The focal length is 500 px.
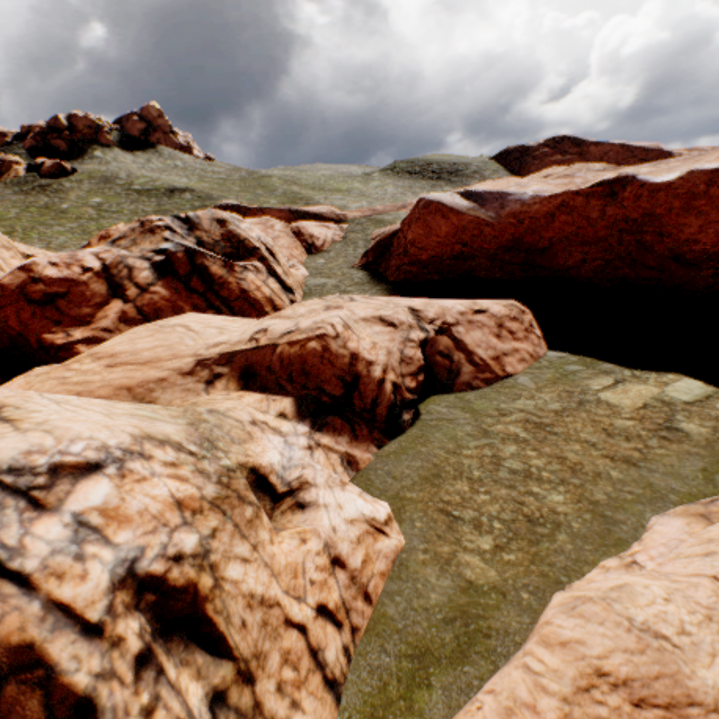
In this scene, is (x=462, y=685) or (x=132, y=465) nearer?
(x=132, y=465)

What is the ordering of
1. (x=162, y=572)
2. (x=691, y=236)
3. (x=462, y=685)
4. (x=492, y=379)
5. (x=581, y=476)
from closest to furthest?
(x=162, y=572)
(x=462, y=685)
(x=581, y=476)
(x=492, y=379)
(x=691, y=236)

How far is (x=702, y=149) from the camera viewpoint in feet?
221

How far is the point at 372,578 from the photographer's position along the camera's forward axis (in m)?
11.9

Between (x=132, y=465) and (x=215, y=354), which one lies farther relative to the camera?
(x=215, y=354)

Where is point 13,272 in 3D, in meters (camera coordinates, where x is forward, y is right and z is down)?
(21.81, -15.16, -3.83)

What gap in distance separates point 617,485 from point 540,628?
7.59 meters

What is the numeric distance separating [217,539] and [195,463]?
1702mm

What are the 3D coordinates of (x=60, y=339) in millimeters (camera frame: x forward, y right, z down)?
(21526, -12899, -864)

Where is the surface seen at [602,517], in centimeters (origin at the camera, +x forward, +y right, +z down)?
(1416, 678, 440)

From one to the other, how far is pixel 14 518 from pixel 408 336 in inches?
591

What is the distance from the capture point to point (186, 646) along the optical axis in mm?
7385

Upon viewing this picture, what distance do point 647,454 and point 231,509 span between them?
45.7ft

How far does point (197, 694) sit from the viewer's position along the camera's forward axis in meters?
7.12

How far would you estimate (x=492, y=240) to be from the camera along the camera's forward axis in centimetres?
3058

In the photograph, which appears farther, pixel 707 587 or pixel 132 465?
pixel 707 587

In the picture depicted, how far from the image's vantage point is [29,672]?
18.6 ft

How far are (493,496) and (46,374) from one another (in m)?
16.3

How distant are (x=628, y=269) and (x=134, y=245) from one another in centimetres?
2776

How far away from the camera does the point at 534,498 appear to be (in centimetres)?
1481

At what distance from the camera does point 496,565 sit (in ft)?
41.4

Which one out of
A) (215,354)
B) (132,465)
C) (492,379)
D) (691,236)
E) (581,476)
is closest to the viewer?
(132,465)

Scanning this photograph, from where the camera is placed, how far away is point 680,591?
9591 mm
